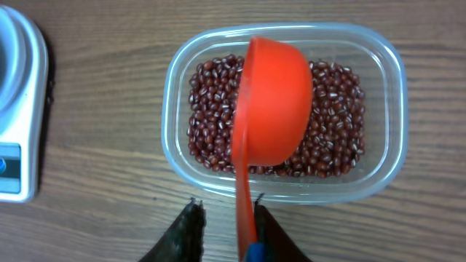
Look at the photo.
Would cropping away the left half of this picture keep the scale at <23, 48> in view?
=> No
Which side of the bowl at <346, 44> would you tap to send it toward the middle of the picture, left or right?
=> Right
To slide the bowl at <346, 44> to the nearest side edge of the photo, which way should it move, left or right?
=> Right
